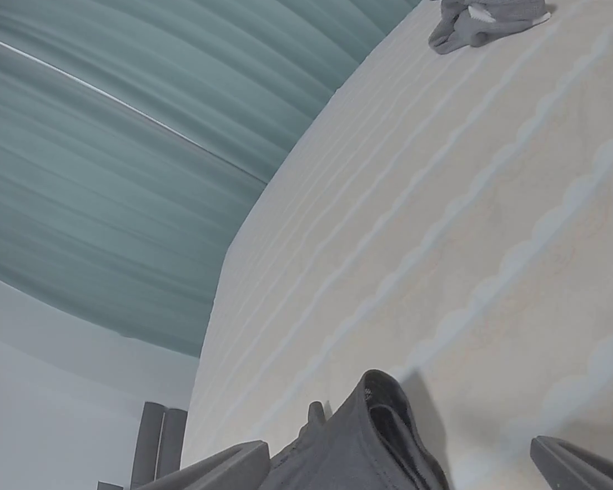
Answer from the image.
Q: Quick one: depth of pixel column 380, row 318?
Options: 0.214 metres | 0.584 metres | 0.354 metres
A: 0.214 metres
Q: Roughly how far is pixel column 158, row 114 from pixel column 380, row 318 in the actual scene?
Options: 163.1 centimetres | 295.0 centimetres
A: 163.1 centimetres
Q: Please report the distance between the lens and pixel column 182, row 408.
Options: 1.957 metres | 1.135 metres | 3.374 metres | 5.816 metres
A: 1.957 metres
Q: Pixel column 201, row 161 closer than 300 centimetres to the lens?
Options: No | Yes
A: Yes
